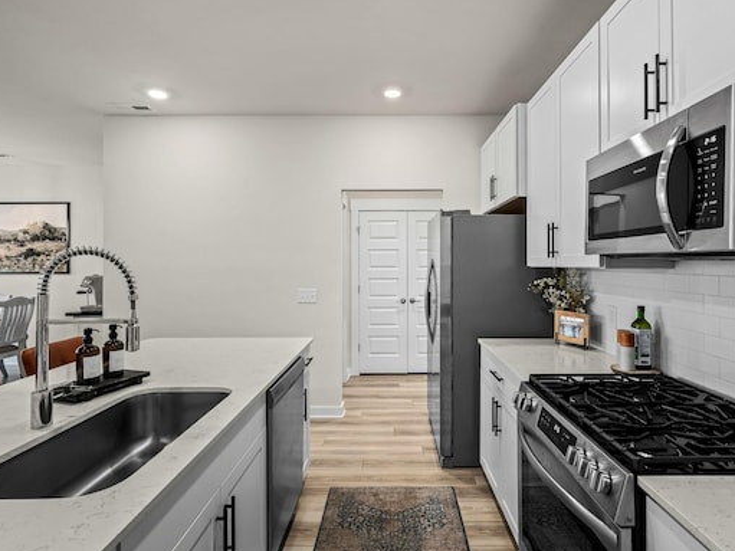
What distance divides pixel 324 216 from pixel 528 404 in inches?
113

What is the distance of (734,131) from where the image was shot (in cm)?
106

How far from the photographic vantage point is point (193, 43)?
114 inches

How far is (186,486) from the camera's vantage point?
117cm

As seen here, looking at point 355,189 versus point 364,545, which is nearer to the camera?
point 364,545

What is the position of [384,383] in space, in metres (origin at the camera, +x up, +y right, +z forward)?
(-1.21, 0.20, 5.45)

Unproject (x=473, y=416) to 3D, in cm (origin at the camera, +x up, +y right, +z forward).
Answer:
(-91, 69, 309)

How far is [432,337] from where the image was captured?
3.56 meters

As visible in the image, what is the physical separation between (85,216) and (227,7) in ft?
16.1

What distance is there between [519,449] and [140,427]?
142 cm

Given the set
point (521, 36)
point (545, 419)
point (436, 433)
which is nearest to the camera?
point (545, 419)

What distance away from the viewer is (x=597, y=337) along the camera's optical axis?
8.76 ft

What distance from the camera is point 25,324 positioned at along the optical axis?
5.38 meters

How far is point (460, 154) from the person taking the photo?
164 inches

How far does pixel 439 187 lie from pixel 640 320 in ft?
7.97

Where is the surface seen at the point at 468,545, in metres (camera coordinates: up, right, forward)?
(-1.29, 0.48, 2.29)

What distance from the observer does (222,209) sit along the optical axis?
14.1 ft

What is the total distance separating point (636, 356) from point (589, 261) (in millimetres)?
449

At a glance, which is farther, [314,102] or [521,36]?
[314,102]

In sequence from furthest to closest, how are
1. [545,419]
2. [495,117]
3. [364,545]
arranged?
[495,117]
[364,545]
[545,419]

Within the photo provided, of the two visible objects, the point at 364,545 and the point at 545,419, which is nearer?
the point at 545,419

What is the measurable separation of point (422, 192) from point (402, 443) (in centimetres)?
211

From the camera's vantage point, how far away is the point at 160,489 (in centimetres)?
100
